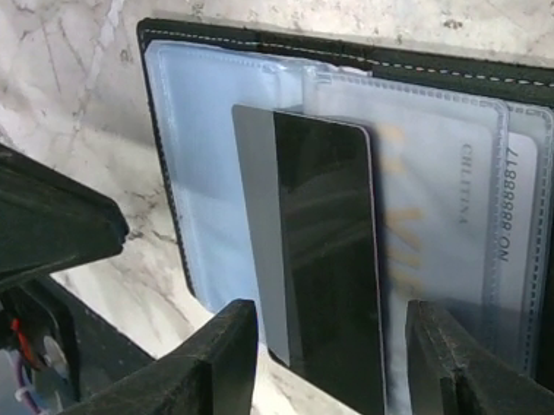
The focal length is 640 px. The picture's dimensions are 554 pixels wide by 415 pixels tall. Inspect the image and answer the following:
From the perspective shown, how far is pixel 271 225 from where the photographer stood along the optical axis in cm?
18.4

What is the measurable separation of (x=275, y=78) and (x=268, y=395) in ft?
0.426

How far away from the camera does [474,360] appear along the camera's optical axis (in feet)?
0.322

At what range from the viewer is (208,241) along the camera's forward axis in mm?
218

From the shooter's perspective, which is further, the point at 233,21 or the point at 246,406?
the point at 233,21

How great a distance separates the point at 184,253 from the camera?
239 mm

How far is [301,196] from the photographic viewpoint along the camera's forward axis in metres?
0.169

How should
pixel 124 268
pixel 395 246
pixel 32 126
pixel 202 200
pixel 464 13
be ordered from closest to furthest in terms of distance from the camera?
pixel 464 13 < pixel 395 246 < pixel 202 200 < pixel 124 268 < pixel 32 126

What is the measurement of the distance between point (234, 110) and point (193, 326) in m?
0.121

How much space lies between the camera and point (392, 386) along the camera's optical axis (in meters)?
0.168

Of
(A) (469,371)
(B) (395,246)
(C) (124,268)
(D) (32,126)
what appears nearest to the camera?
(A) (469,371)

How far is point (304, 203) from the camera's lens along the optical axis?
168 millimetres

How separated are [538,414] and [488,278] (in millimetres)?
59

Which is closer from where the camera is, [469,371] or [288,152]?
[469,371]

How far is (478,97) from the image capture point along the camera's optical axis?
12.3 centimetres

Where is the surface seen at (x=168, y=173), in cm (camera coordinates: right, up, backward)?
(-3.6, 1.2, -22.6)

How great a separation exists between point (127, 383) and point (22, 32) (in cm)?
25.0

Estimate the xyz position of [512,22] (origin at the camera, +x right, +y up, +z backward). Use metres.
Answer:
(0.046, 0.036, -0.120)

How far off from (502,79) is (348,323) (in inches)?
3.13

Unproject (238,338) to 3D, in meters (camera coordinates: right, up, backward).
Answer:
(-0.007, -0.026, -0.125)

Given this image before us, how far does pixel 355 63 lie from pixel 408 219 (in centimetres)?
3.8

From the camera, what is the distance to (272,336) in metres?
0.204

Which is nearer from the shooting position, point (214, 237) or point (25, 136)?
point (214, 237)
